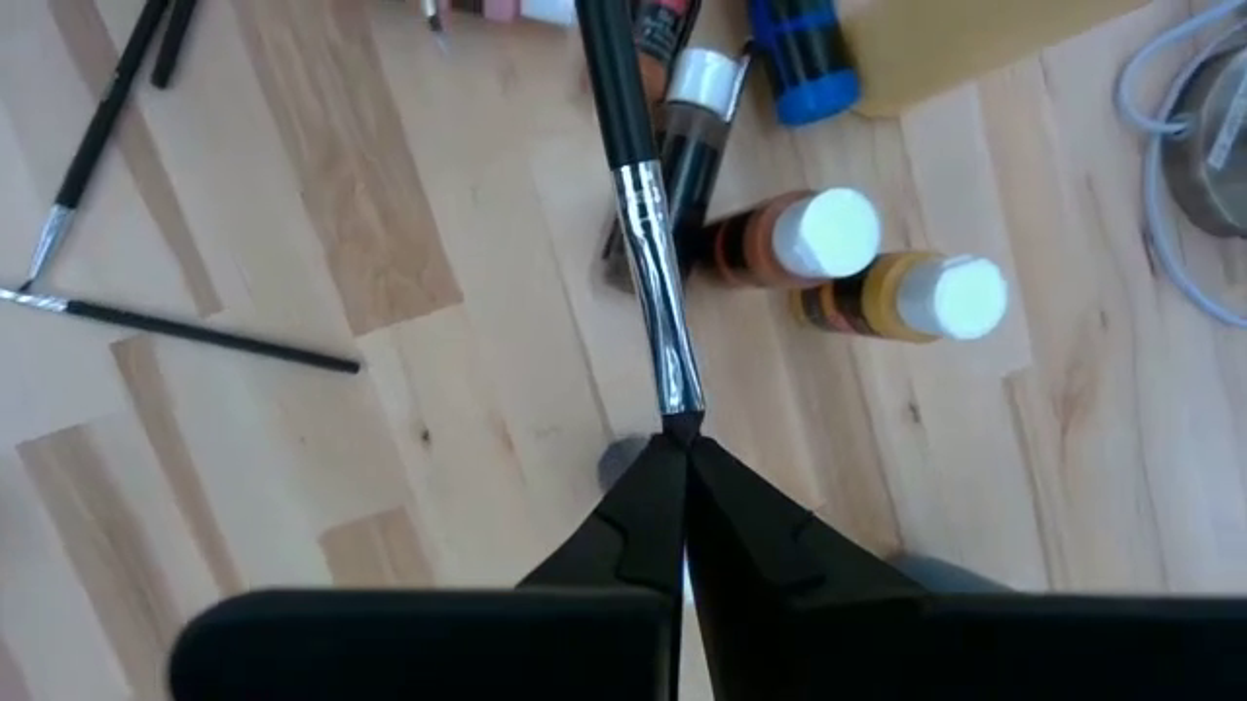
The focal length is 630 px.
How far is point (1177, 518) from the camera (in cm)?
35.2
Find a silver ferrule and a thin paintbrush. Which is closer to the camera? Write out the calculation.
Silver ferrule: at (638, 178), depth ≈ 9.5 cm
Thin paintbrush: at (75, 308), depth ≈ 23.8 cm
Comparison: 9.5 < 23.8
Closer: silver ferrule
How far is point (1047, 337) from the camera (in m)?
0.33
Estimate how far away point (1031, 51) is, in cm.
20.9
